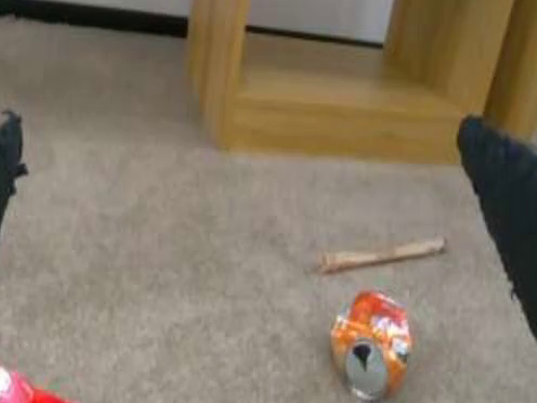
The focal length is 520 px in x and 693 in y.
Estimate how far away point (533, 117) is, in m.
1.093
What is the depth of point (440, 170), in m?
1.098
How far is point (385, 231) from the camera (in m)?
0.873
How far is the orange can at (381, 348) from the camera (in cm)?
56.5
